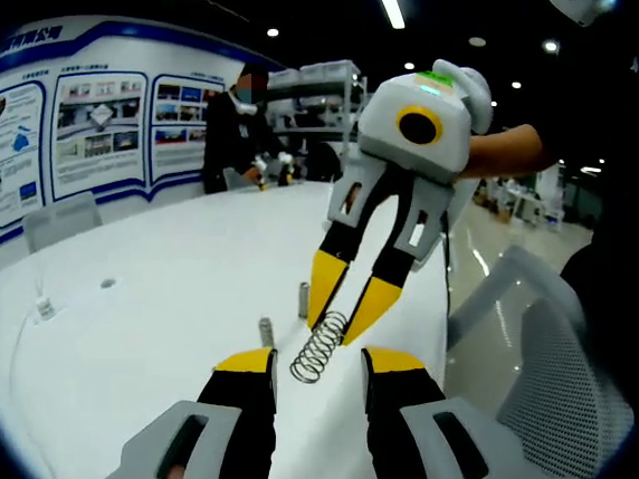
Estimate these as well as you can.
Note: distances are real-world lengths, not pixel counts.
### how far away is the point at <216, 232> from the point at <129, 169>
about 176.0 centimetres

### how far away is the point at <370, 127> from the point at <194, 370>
about 30.3 centimetres

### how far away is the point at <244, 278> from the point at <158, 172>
about 213.3 centimetres

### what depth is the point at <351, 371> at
about 24.8 centimetres

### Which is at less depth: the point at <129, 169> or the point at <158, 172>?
the point at <129, 169>

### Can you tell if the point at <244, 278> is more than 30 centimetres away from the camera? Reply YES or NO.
YES

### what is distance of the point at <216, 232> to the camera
about 66.2 centimetres

